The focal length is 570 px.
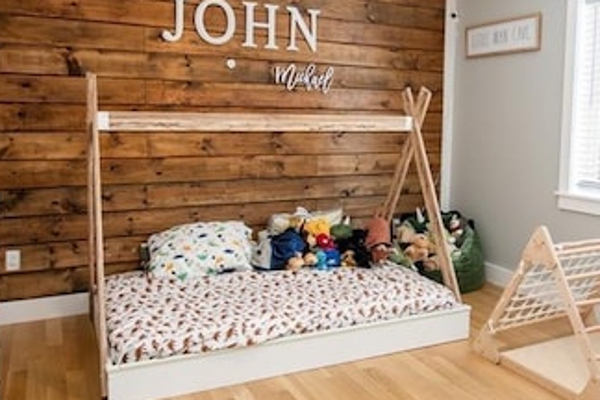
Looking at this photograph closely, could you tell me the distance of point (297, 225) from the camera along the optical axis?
12.0ft

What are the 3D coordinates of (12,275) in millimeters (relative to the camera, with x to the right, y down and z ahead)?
(-1542, 390, 3347)

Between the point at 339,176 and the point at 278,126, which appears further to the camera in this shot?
the point at 339,176

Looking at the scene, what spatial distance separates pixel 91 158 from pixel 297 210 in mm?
1490

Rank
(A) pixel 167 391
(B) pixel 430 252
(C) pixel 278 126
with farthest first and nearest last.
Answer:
(B) pixel 430 252, (C) pixel 278 126, (A) pixel 167 391

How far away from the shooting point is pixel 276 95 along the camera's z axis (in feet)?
12.2

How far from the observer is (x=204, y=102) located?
140 inches

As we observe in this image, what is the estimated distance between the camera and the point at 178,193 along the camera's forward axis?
3612 millimetres

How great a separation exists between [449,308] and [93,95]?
6.82 ft

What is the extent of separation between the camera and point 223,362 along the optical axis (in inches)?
104

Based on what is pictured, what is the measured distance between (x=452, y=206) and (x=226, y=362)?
235cm

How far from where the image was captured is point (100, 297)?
258 centimetres

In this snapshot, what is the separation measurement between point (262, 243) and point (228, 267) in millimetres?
309

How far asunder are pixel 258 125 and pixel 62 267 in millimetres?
1420

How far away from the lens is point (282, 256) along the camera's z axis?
353cm

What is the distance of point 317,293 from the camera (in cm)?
307

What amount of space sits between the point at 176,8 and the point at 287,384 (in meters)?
2.21

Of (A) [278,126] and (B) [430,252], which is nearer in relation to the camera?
(A) [278,126]

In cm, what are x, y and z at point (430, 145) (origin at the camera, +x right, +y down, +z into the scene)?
(100, -42, 426)

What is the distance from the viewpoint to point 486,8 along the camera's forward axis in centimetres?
383

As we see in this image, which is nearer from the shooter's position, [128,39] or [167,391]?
[167,391]

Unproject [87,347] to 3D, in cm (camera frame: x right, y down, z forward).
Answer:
(-104, 72, 306)

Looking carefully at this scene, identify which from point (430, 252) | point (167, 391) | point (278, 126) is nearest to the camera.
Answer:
point (167, 391)
